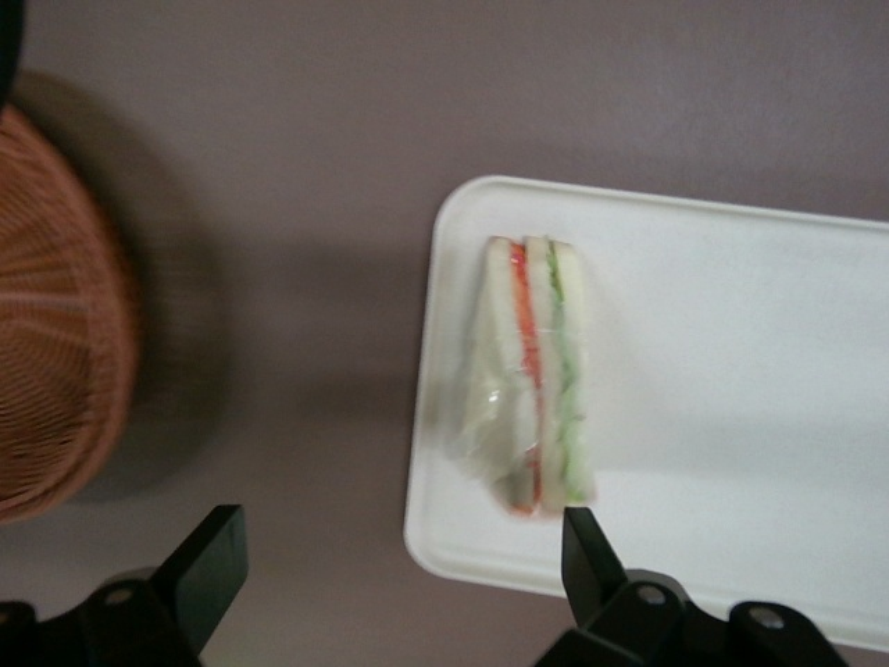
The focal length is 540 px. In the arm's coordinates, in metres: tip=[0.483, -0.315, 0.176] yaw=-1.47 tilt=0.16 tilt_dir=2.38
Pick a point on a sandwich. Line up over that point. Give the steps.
Sandwich: at (522, 413)
Spot straight below the gripper: (460, 351)
Offset right in the image ≈ 0.038 m
Offset up in the image ≈ -0.015 m
Image right, in the arm's axes = (cos(yaw), sin(yaw)) = (cos(-1.47), sin(-1.47)) = (0.101, -0.995)
Image up, in the arm's axes = (-sin(yaw), cos(yaw)) = (0.995, 0.101)
Move = offset right * image right + offset up * image up = 0.038 * (0.101, -0.995) + (-0.015) * (0.995, 0.101) = (-0.011, -0.039) m
Goal = tip + move = (0.483, -0.315) + (-0.011, -0.039) = (0.472, -0.354) m
Distance to move = sqrt((-0.011)^2 + (-0.039)^2) = 0.041 m
Already lined up (within 0.02 m)? 0.041 >= 0.02, so no
